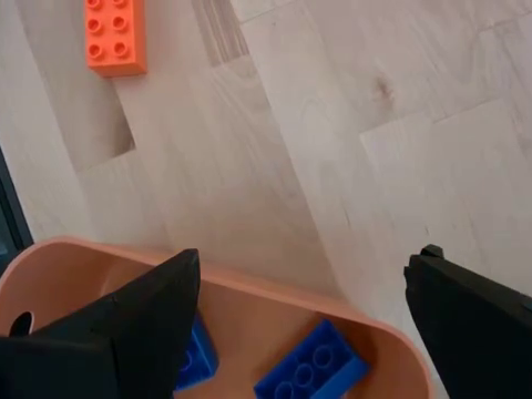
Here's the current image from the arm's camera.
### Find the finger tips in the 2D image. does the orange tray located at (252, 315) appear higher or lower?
Lower.

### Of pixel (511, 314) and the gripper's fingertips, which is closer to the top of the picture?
The gripper's fingertips.

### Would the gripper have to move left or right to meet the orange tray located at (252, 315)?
Left.

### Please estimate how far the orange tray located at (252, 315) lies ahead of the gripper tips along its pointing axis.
4 inches forward.

